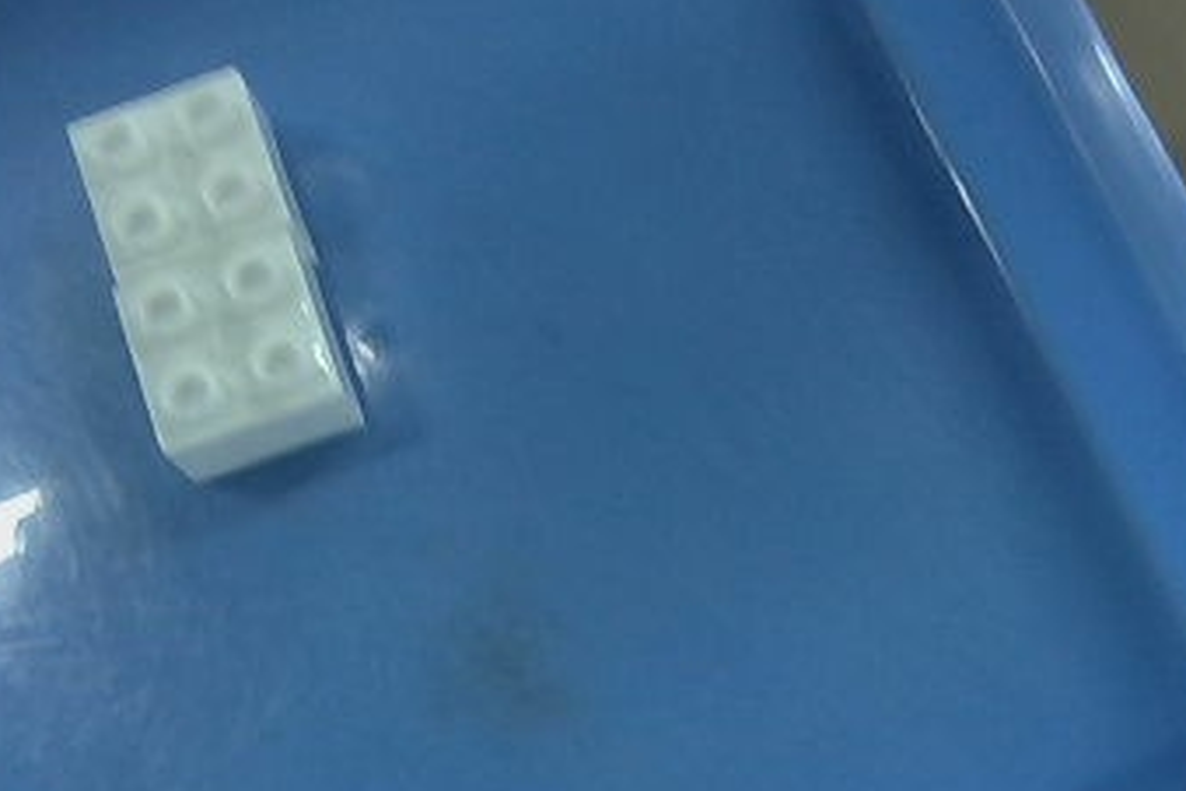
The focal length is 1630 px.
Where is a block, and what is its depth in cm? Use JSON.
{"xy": [215, 271], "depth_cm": 28.0}
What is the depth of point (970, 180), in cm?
29.8
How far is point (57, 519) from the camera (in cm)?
29.1
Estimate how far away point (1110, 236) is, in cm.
26.7
